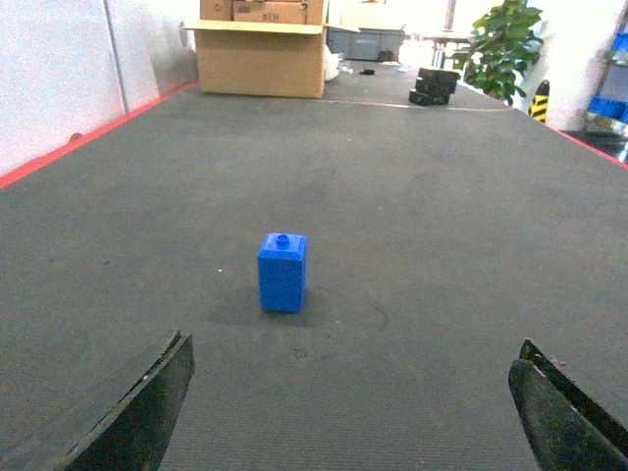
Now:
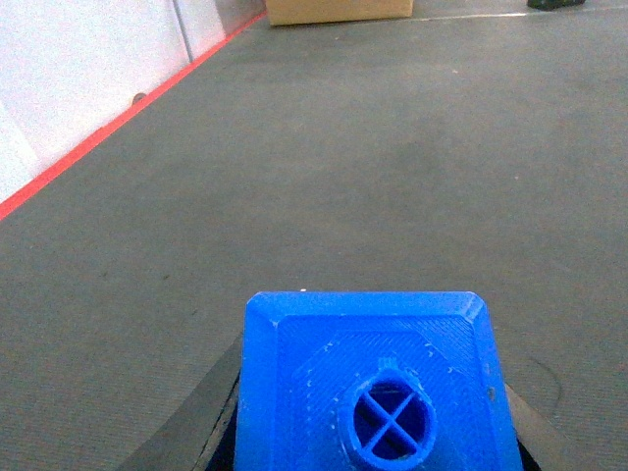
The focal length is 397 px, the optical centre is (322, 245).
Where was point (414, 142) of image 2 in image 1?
[312, 183]
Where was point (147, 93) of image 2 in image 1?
[84, 134]
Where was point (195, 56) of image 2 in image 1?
[131, 109]
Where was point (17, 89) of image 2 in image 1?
out of view
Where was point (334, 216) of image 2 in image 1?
[246, 227]
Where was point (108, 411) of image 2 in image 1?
[61, 342]
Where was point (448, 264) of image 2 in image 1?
[326, 256]
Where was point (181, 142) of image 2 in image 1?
[118, 173]
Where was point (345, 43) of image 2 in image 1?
[265, 112]
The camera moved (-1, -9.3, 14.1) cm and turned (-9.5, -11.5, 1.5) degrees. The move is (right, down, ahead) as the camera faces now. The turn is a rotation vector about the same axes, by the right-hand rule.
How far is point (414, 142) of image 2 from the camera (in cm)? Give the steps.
In image 1: (312, 183)
Lens distortion: small
Corrected for the turn = (312, 183) rotated by (9.5, 11.5, -1.5) degrees = (391, 111)
Shift in y = 111 - 142 = -31 px
Pixels from centre = 111 - 245 = -134 px
Depth = (focal length * move down - pixels from centre * move ahead) / shift = (397 * (-9.3) - (-134) * 14.1) / (-31) = (-3692.1 - (-1889.4)) / (-31) = -1802.7 / (-31) = 58.2 cm
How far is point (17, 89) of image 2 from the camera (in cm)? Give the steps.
In image 1: out of view, so can't triangulate
Depth ~ 59.3 cm
